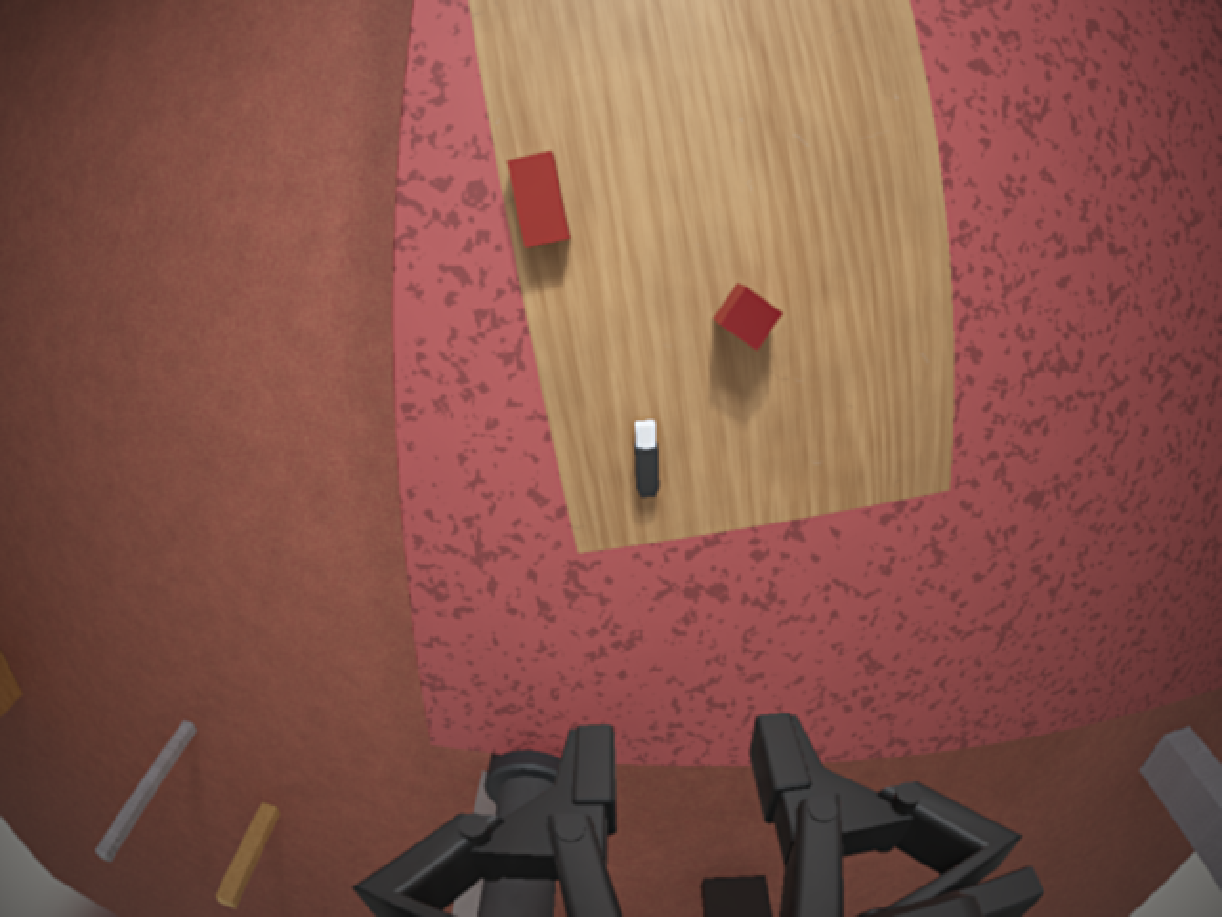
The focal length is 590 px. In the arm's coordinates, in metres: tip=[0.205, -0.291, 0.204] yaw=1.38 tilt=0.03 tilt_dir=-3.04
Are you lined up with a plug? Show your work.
Plug: at (646, 459)
Spot straight below the gripper: (637, 377)
Error right in the picture ≈ 0.004 m
Error up in the picture ≈ -0.050 m
Picture right, in the arm's axes = (cos(yaw), sin(yaw)) = (cos(1.38), sin(1.38)) = (0.190, 0.982)
Picture up, in the arm's axes = (-sin(yaw), cos(yaw)) = (-0.982, 0.190)
Move = error right × picture right + error up × picture up = 0.004 × (0.190, 0.982) + (-0.050) × (-0.982, 0.190) = (0.050, -0.006) m
New position = tip + move = (0.205, -0.291) + (0.050, -0.006) = (0.255, -0.297) m
Distance to move = √(0.050² + (-0.006)²) = 0.050 m
Lined up (within 0.02 m)? 0.050 ≥ 0.02, so no
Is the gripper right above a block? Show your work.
Block: at (747, 316)
Spot straight below the gripper: (637, 377)
Error right in the picture ≈ 0.063 m
Error up in the picture ≈ 0.042 m
Picture right, in the arm's axes = (cos(yaw), sin(yaw)) = (cos(1.38), sin(1.38)) = (0.190, 0.982)
Picture up, in the arm's axes = (-sin(yaw), cos(yaw)) = (-0.982, 0.190)
Move = error right × picture right + error up × picture up = 0.063 × (0.190, 0.982) + 0.042 × (-0.982, 0.190) = (-0.029, 0.070) m
New position = tip + move = (0.205, -0.291) + (-0.029, 0.070) = (0.176, -0.221) m
Distance to move = √((-0.029)² + 0.070²) = 0.076 m
Lined up (within 0.02 m)? 0.076 ≥ 0.02, so no
